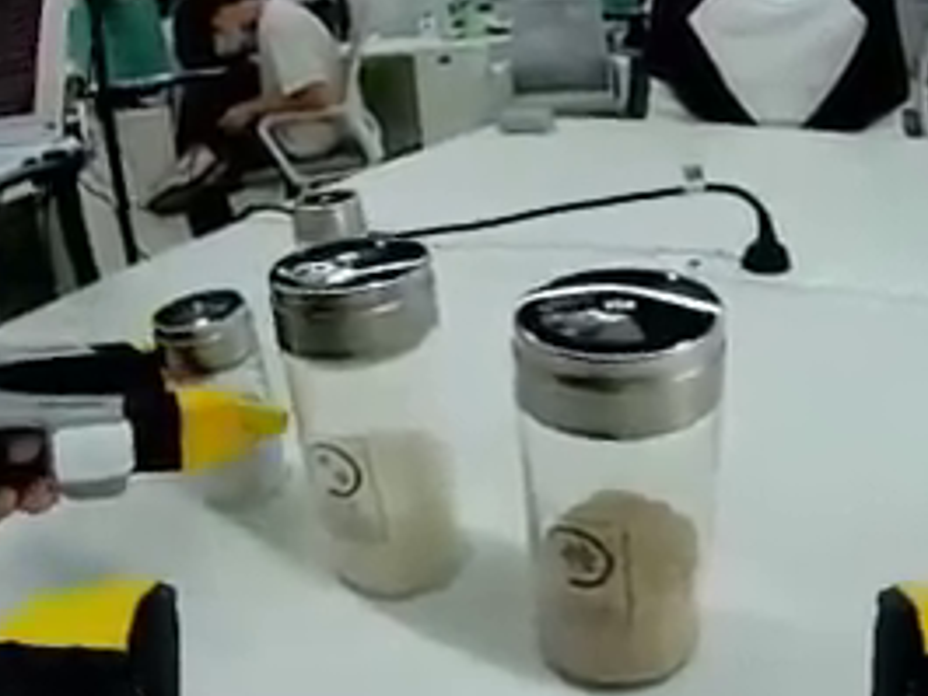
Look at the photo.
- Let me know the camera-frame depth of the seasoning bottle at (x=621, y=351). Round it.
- approximately 16 centimetres
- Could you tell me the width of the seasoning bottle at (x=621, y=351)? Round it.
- approximately 5 centimetres
